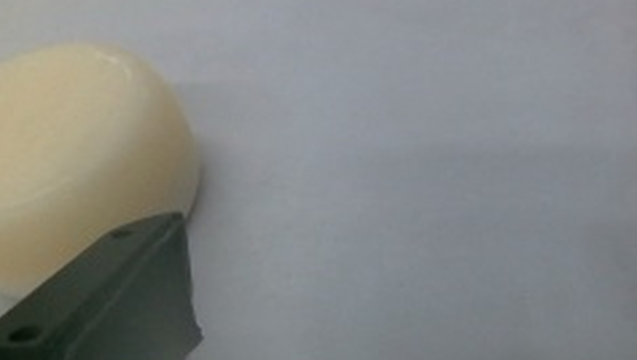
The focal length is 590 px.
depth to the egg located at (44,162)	13.9 cm
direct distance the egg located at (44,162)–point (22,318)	7.7 cm
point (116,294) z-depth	7.7 cm
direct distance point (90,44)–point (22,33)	9.8 cm
